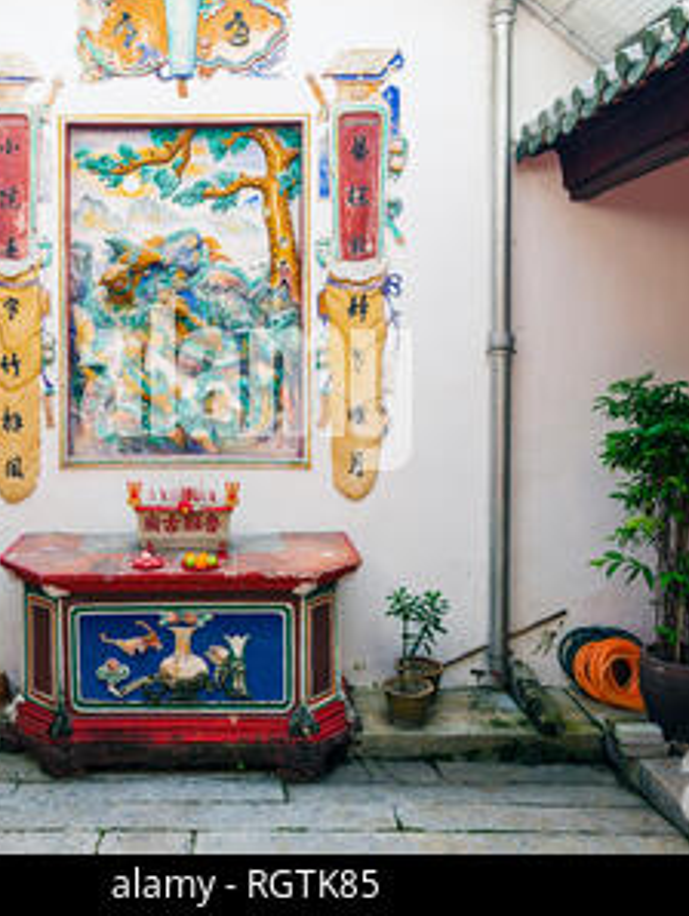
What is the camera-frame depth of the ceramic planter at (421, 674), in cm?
503.5
